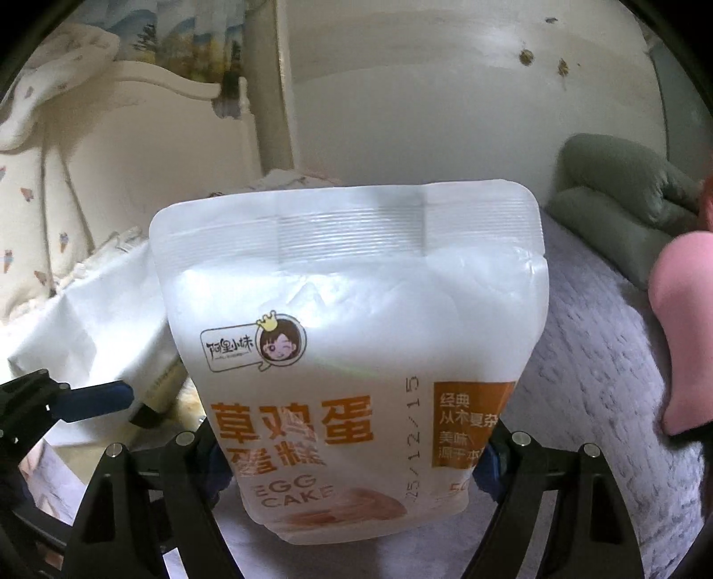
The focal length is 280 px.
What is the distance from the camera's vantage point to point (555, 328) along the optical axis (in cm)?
32.3

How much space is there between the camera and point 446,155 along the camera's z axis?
926 millimetres

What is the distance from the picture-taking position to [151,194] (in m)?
0.64

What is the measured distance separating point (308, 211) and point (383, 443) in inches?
2.61

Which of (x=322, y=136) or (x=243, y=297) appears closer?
(x=243, y=297)

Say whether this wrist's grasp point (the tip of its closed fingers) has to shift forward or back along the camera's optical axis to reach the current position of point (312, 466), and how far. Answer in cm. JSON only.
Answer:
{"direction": "back", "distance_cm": 5.4}

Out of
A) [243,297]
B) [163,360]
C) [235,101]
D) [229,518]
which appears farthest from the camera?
[235,101]

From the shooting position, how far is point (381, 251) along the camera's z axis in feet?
0.22

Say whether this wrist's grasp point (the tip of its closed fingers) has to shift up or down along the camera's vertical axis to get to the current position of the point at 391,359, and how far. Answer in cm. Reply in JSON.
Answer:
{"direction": "up", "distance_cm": 2.4}

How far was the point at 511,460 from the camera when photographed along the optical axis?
0.221ft

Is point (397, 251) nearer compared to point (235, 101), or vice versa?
point (397, 251)

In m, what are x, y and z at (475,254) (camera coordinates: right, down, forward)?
(0.030, -0.014, 0.062)

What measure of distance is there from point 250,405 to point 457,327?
2.25 inches

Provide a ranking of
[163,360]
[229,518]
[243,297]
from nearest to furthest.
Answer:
[243,297], [229,518], [163,360]

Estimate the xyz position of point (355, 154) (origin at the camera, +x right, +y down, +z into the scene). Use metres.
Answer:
(0.012, -0.667, 1.053)

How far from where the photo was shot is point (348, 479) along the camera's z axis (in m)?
0.08

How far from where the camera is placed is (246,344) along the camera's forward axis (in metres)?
0.06

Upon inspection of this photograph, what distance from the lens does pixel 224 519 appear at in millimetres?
167

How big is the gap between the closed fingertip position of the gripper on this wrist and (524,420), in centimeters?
20.9

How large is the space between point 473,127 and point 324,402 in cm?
114.7

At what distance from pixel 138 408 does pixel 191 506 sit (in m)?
0.26

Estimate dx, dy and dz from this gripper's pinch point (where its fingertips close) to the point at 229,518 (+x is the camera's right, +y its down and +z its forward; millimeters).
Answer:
(-108, 145, 39)

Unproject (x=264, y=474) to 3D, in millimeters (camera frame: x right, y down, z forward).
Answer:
(-29, 53, 74)

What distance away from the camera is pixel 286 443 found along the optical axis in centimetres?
7.2

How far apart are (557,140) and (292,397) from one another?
123.9cm

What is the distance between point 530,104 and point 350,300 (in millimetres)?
1197

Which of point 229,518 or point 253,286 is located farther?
point 229,518
